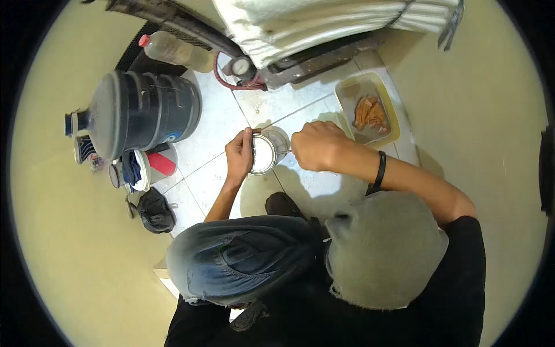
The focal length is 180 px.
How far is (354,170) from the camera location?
0.236 m

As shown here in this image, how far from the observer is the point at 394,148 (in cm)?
48.6

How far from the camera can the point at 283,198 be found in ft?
1.918

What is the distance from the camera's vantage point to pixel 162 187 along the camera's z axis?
30.53 inches

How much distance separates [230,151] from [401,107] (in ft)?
1.715

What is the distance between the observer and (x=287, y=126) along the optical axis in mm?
538

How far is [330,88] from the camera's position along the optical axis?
0.472m

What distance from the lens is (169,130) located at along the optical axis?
0.483 m

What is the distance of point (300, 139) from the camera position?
305mm

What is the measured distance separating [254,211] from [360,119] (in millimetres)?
500

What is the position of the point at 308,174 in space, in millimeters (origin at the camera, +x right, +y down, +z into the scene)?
(81, 12, 567)

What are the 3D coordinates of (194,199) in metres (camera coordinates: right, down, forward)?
(-0.401, 0.128, 0.726)

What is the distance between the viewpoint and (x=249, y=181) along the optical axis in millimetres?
626

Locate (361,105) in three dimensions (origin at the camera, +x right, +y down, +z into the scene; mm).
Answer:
(215, -180, 428)

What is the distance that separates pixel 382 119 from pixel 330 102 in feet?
0.532

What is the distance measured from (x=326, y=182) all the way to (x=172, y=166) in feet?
2.088

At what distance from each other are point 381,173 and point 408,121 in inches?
14.82

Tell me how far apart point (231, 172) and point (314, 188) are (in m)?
0.278
